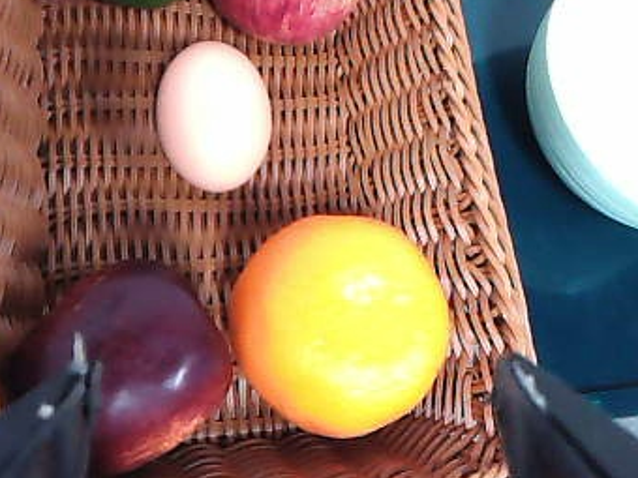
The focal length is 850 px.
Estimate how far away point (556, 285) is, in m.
0.390
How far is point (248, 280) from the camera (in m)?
0.295
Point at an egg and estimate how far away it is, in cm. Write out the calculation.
Pixel: (212, 96)
Edge pixels: (213, 42), (213, 192)
Span in the image = 192 - 42 = 150 px
Actual span: about 5.8 cm
Depth = focal length * actual span / span in the image = 850 * 5.8 / 150 = 32.9 cm
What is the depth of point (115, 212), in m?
0.330
